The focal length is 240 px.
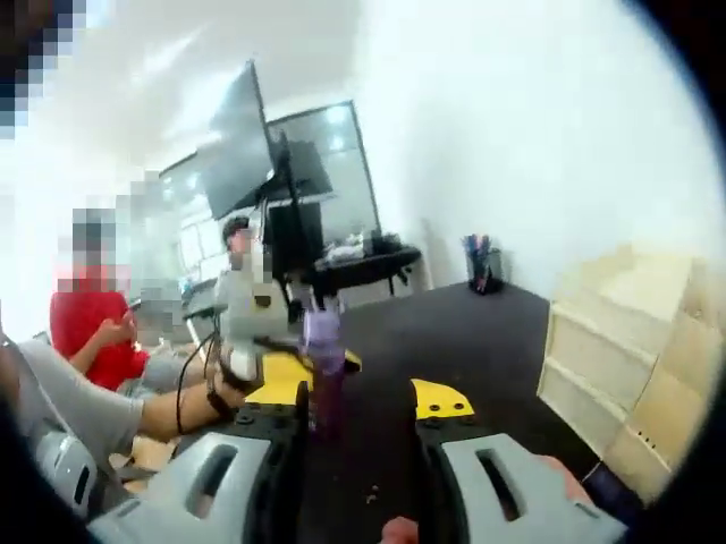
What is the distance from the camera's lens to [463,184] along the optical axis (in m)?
0.683

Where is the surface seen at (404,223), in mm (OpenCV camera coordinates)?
(289, -317, 1557)

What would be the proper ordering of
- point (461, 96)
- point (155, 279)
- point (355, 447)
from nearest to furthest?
1. point (355, 447)
2. point (461, 96)
3. point (155, 279)

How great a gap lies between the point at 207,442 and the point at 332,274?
1146mm

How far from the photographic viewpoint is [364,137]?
6.902ft

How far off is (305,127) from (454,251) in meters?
2.098

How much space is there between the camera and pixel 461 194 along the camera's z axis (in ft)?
2.359

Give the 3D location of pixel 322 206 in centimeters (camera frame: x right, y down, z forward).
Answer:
(-37.8, -64.2, 230.4)

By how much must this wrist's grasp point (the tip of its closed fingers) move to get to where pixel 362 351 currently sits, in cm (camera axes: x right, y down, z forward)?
(-0.9, 6.5, 21.7)

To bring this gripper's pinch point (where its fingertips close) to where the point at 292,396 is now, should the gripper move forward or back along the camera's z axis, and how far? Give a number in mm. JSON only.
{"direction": "back", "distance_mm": 42}

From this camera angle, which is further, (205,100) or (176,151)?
(176,151)

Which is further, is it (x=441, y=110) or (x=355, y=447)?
(x=441, y=110)

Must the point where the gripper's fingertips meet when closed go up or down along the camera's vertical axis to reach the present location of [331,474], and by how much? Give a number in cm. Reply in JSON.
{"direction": "down", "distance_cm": 10.8}

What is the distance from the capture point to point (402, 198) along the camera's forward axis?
4.728ft

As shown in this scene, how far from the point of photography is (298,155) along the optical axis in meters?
1.038

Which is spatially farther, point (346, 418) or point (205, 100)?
point (205, 100)

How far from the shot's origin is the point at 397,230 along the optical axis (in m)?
1.797

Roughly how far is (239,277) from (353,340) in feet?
0.824

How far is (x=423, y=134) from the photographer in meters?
0.851

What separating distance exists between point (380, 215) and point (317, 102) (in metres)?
1.402

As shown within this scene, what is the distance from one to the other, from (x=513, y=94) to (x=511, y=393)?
21.39 inches

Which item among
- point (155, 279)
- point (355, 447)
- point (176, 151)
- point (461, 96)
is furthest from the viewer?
point (155, 279)

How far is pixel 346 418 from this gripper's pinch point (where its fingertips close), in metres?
0.127

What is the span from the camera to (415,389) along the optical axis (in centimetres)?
9.4

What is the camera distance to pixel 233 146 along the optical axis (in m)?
0.513

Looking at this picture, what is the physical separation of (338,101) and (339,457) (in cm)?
270.6

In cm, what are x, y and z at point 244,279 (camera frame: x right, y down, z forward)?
(-9.6, 0.6, 18.2)
